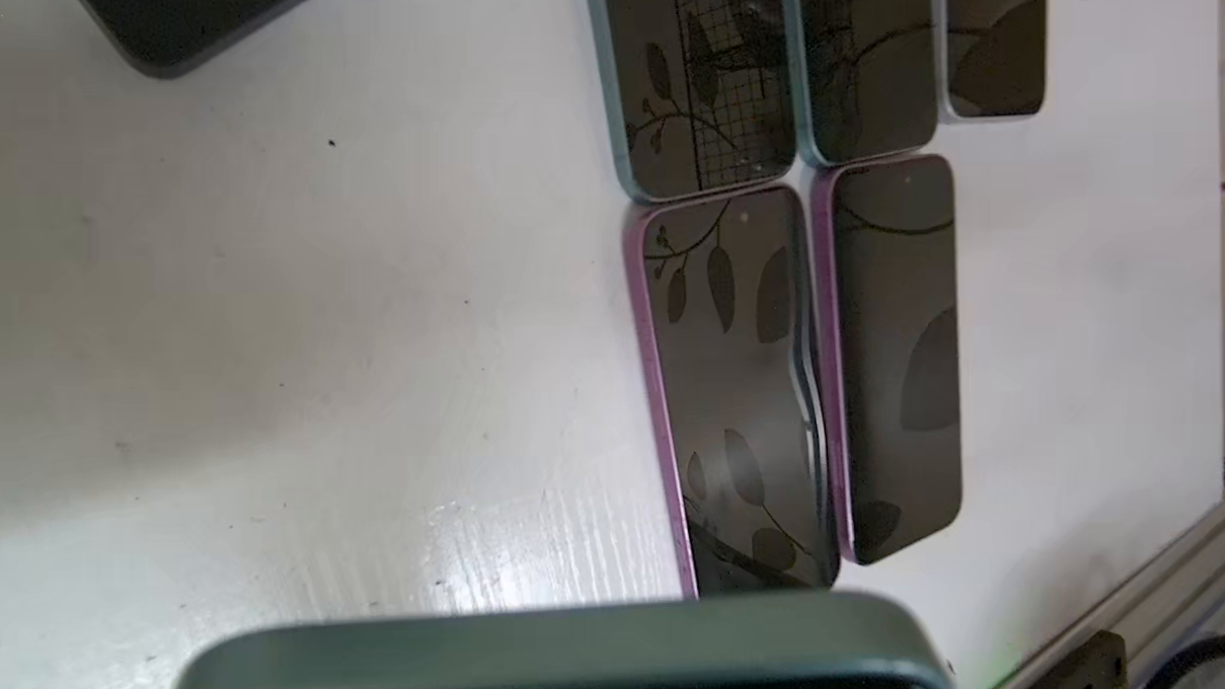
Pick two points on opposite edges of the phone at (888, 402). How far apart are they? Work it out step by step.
Real size: about 14.6 cm
Opposite edges: (881, 163), (893, 552)
Apparent size = sqrt((893 - 881)^2 + (552 - 163)^2) = 389 px
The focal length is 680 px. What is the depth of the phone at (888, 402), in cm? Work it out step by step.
Depth = focal length * real size / apparent size = 680 * 14.6 / 389 = 25.5 cm
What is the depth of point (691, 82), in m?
0.21
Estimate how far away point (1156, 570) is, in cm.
41.3
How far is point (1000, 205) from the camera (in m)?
0.31
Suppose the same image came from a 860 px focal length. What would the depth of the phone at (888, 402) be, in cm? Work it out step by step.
Depth = focal length * real size / apparent size = 860 * 14.6 / 389 = 32.3 cm
